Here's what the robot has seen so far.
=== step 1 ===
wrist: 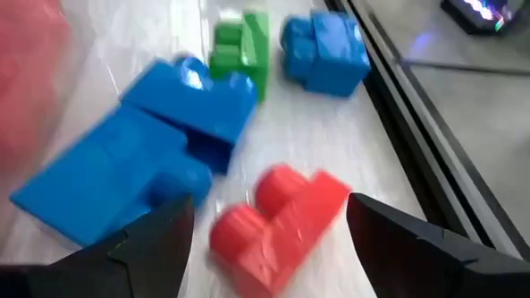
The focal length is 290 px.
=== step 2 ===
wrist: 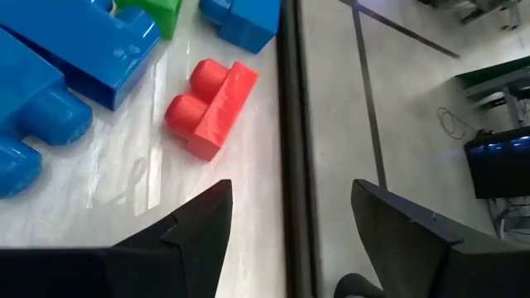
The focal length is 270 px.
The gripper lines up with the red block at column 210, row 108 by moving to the left.
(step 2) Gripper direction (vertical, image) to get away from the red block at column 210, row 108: down.
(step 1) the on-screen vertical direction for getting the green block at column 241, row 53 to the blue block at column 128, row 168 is down
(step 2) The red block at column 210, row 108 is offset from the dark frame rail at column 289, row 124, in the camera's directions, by 56mm left, 7mm up and 48mm back.
